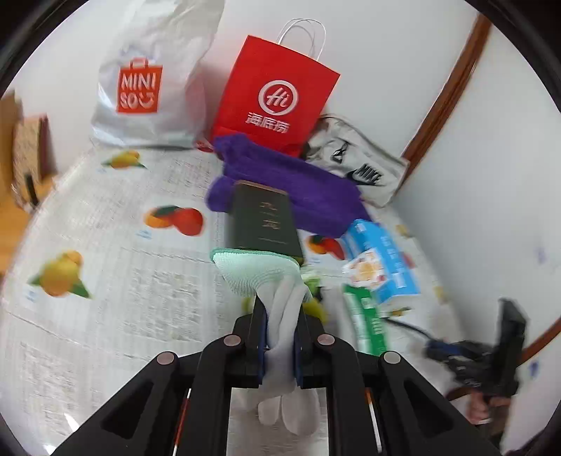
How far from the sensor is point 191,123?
13.84 inches

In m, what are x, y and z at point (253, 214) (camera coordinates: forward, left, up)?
(0.240, 0.026, 0.033)

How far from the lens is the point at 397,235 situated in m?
0.555

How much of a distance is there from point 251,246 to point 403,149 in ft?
2.731

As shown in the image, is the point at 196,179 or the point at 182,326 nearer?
the point at 182,326

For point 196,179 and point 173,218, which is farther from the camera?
point 196,179

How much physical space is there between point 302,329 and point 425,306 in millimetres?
441

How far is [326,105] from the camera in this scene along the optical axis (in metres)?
0.531

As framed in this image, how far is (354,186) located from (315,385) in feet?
1.788

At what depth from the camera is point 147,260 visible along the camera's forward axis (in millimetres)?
211

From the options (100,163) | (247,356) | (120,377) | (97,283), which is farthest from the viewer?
(100,163)

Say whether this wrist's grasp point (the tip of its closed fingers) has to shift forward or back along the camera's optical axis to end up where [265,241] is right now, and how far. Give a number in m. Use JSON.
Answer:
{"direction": "forward", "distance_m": 0.088}

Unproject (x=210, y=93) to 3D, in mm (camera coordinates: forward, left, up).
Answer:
(411, 161, 363)

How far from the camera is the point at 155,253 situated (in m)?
0.222

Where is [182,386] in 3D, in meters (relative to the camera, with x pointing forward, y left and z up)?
(0.061, 0.035, -0.053)

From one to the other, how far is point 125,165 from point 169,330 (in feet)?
0.962

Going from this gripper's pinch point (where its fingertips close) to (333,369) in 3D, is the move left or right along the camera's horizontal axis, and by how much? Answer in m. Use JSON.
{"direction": "right", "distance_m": 0.019}

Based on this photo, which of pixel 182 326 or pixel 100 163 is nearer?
pixel 182 326

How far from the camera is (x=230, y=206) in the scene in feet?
0.893

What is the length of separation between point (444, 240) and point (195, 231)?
0.785 m

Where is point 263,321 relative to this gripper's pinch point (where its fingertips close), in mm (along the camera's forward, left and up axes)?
(-40, 6, 0)

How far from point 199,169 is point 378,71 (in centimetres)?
61.4

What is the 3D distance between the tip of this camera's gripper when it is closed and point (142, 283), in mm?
153

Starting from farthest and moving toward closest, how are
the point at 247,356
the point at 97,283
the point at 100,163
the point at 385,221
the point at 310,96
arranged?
the point at 385,221 > the point at 310,96 > the point at 100,163 > the point at 97,283 > the point at 247,356

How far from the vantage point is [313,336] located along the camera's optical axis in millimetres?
83

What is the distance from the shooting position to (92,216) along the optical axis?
20.4 cm

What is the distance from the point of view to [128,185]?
26.6 cm
